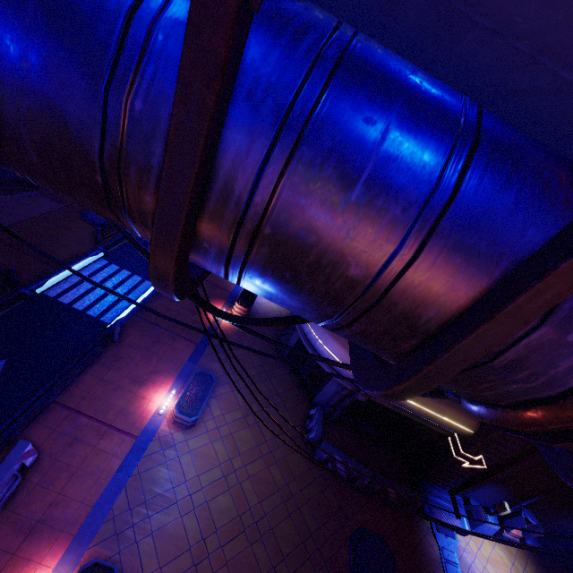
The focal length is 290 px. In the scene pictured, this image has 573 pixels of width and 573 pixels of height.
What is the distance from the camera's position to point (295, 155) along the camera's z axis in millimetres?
1239

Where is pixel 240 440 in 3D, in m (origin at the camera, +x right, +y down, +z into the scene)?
(-1.92, 6.44, 11.95)

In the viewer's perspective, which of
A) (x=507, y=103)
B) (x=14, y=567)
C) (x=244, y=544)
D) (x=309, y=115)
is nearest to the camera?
(x=309, y=115)

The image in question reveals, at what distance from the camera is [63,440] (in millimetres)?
9484

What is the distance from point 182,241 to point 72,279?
16.8 meters

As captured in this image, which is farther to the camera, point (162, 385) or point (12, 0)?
point (162, 385)

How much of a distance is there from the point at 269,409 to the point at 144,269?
11038mm

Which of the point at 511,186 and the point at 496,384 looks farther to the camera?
the point at 496,384

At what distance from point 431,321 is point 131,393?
42.2 ft

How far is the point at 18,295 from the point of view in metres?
12.6

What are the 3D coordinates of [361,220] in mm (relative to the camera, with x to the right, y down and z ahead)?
(338, -298, 1296)

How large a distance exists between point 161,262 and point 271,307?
59.6 ft

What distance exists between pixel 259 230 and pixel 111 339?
14.0 m

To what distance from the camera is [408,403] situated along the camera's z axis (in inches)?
469

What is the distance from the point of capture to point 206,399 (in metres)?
11.8

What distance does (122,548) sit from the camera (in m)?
8.23

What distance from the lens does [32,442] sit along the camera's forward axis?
359 inches

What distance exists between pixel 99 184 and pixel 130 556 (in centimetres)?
1117

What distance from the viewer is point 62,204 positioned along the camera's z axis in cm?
1820

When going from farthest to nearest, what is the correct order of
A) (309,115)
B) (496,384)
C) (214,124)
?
1. (496,384)
2. (309,115)
3. (214,124)

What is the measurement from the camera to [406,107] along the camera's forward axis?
1.27m

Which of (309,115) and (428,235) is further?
(428,235)

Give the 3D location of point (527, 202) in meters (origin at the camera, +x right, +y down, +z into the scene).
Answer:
(1.11, -0.38, 1.31)
